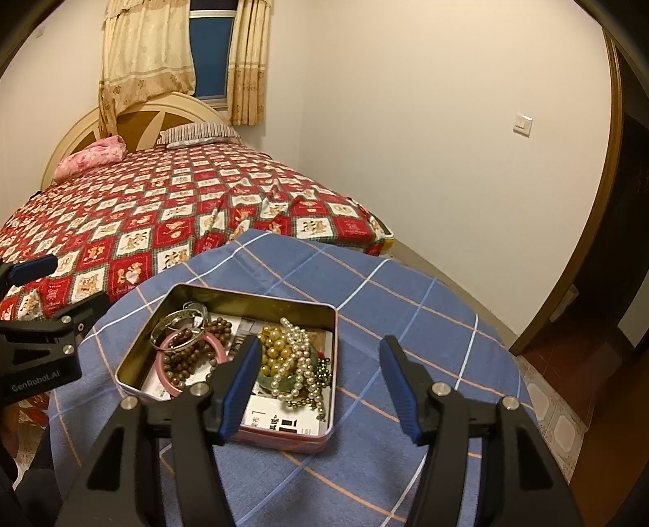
**Question:** Point to a tin, then give the depth in inches.
**Answer:** x=284, y=438, 6 in

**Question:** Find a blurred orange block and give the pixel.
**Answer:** No blurred orange block in view, so I can't say.

